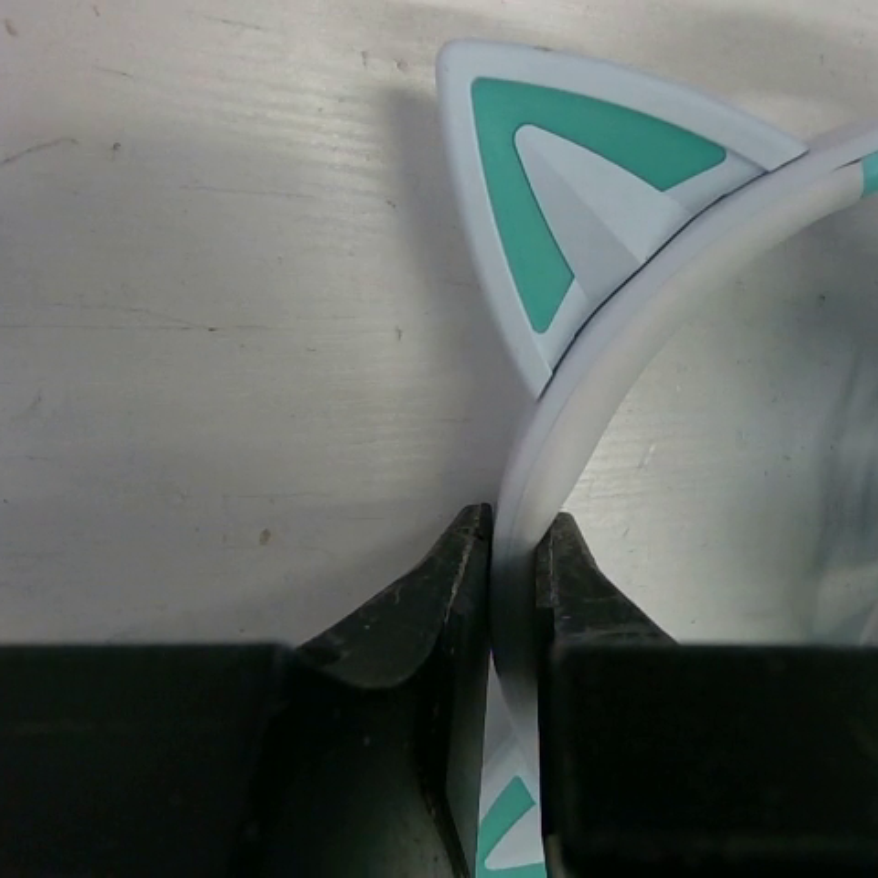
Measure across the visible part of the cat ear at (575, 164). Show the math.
Actual size ≈ 3.9 cm
Endpoints: (464, 42), (653, 251)
Size in pixels = √((653 − 464)² + (251 − 42)²) = 282 px
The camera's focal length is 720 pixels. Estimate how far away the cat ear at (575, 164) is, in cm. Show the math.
Depth = focal length × actual size ÷ size in pixels = 720 × 3.9 ÷ 282 = 10.0 cm
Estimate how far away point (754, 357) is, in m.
0.168
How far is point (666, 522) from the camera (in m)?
0.171
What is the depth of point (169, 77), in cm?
11.0
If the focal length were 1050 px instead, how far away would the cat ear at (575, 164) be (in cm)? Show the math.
Depth = focal length × actual size ÷ size in pixels = 1050 × 3.9 ÷ 282 = 14.5 cm
